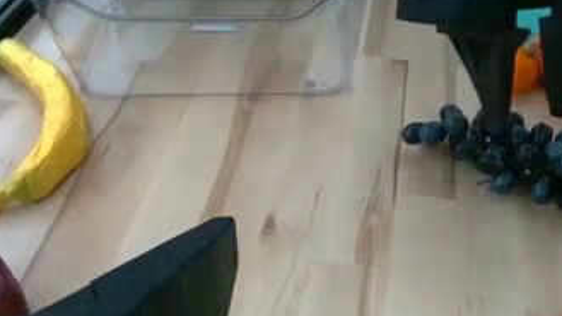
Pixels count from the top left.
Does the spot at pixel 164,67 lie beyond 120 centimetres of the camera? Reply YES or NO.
NO
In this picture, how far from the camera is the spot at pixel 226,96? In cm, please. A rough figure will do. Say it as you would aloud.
Forty-seven centimetres
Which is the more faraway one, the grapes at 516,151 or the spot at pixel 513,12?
The grapes at 516,151
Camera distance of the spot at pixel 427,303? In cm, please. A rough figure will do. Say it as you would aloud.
Thirty-four centimetres
